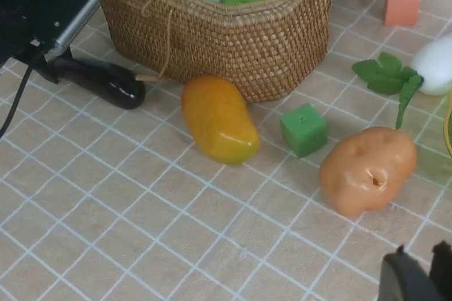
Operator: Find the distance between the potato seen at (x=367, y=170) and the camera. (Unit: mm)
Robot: about 452 mm
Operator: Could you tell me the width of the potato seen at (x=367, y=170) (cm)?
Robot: about 9.0 cm
